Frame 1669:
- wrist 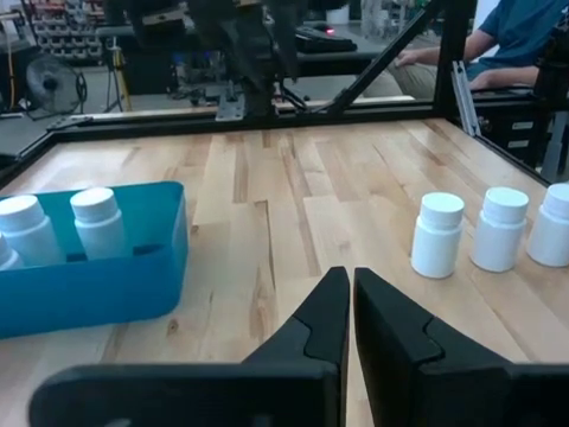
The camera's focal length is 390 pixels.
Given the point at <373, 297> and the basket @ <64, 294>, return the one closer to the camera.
the point at <373, 297>
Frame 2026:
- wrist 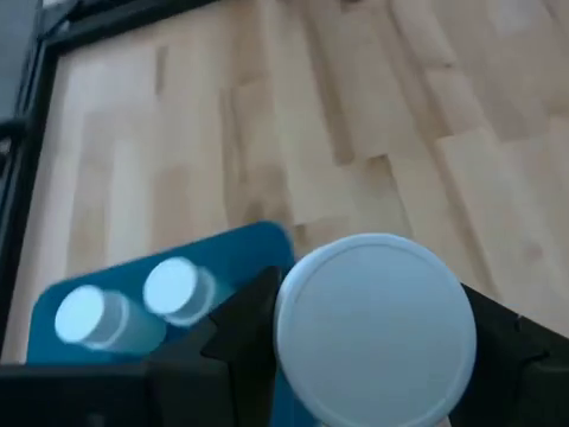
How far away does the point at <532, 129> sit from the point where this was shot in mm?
294 mm
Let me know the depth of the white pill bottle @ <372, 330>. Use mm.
69 mm
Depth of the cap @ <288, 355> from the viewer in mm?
69 mm
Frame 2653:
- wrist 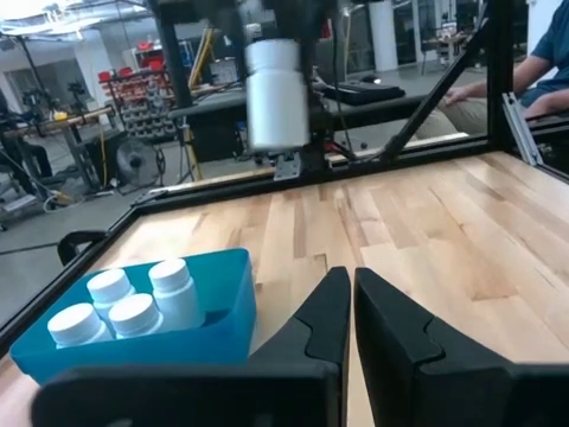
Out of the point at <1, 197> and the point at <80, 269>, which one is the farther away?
the point at <1, 197>
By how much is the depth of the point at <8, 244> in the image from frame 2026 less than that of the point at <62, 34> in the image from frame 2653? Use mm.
3495 mm
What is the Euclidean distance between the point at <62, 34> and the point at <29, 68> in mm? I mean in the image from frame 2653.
453 mm
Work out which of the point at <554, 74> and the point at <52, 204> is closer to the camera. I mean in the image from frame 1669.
the point at <52, 204>
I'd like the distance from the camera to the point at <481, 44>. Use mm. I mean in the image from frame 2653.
671 mm
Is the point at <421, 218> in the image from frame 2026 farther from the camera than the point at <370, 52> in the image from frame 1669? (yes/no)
no
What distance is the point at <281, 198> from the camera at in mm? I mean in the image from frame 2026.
341 mm
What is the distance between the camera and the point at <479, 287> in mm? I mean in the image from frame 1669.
328 mm
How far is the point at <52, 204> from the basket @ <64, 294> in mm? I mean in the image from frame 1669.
123 mm
